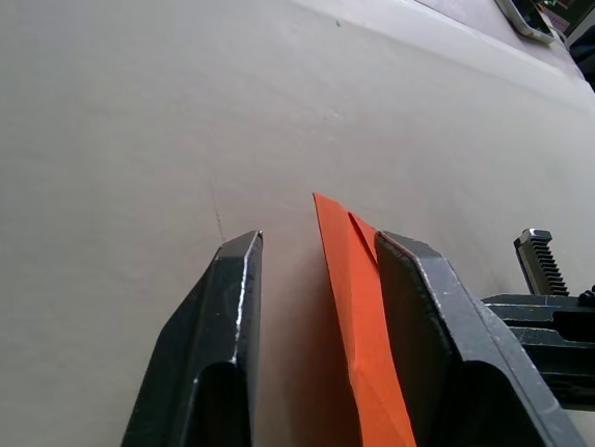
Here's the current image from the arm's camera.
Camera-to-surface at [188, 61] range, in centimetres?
16.2 centimetres
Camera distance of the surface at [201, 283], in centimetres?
7.5 centimetres
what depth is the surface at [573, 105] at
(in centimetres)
44.7 centimetres
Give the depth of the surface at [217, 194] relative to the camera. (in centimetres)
14.4 centimetres
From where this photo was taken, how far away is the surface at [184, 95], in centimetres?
15.4 centimetres
